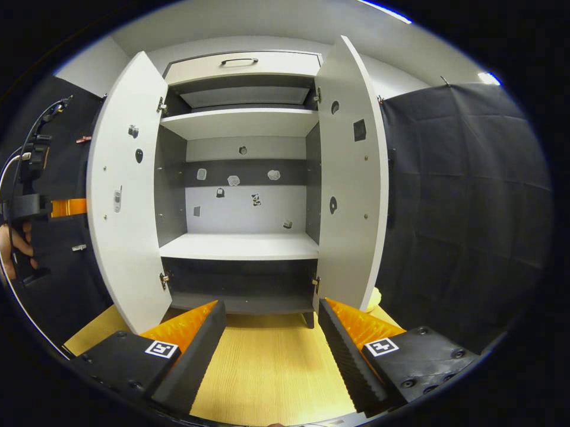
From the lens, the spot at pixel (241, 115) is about 49 cm away.
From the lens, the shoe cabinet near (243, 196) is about 75 cm away.
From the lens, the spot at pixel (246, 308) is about 53 cm away.
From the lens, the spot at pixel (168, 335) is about 8 cm away.
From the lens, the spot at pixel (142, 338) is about 6 cm away.
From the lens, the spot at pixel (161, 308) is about 41 cm away.
